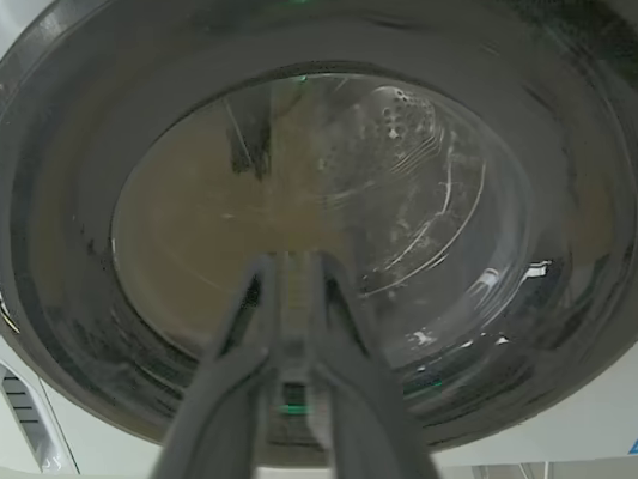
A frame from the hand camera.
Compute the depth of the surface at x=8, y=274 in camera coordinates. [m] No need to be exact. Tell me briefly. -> In this image, the depth of the surface at x=8, y=274 is roughly 0.39m.
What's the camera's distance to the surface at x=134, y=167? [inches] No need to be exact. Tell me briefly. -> The surface at x=134, y=167 sits 14in from the camera.
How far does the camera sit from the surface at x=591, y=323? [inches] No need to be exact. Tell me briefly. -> Relative to the camera, the surface at x=591, y=323 sits at a depth of 19in.
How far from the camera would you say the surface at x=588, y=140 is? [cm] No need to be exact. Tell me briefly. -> The surface at x=588, y=140 is at a depth of 37cm.
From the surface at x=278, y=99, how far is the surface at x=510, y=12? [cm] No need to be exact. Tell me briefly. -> From the surface at x=278, y=99 to the surface at x=510, y=12 it is 14cm.
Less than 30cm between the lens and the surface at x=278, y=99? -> no
